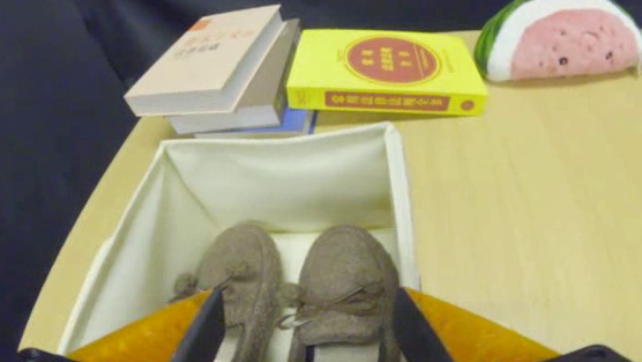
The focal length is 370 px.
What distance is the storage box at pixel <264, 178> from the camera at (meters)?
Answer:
Approximately 0.297 m
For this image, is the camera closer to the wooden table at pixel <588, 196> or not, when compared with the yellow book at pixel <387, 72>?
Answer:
Yes
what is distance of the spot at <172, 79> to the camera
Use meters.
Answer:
Approximately 0.463 m
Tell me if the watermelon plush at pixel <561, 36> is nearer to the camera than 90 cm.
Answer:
Yes
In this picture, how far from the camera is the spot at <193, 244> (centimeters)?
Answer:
Approximately 32.7 cm
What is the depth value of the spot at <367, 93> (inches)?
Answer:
Approximately 17.9 in
